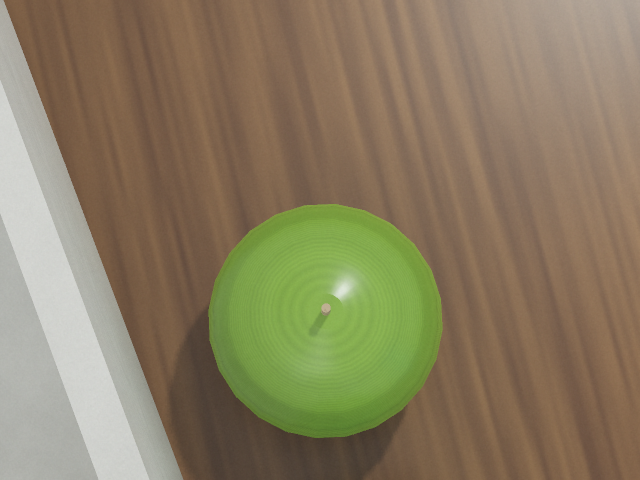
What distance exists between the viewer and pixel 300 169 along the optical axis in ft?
1.95

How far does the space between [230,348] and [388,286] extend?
4.9 cm

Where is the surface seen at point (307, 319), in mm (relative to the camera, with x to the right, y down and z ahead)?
(-4, 22, 525)

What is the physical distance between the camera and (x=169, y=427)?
1.917 ft

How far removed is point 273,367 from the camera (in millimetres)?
529

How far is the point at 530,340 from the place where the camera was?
1.929 ft

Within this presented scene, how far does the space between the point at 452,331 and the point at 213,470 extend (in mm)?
86

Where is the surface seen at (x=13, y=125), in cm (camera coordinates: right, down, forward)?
(-7.7, -2.9, 47.5)

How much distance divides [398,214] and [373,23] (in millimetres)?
62

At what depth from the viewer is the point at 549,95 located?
598 millimetres

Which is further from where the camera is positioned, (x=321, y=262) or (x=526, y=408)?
(x=526, y=408)

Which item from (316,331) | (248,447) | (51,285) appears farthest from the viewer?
(248,447)

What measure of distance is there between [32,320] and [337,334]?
11.2 cm

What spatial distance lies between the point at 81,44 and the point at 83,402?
170mm

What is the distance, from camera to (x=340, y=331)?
52.5cm

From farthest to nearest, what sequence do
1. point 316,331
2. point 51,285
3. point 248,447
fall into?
point 248,447 → point 316,331 → point 51,285

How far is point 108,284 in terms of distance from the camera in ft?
1.91

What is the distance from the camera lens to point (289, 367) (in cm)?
52.7

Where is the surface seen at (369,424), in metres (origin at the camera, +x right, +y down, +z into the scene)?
(0.014, 0.054, 0.544)

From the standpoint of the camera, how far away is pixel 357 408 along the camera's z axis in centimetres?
53.4

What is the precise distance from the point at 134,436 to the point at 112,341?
51mm

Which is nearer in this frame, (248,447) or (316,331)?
(316,331)
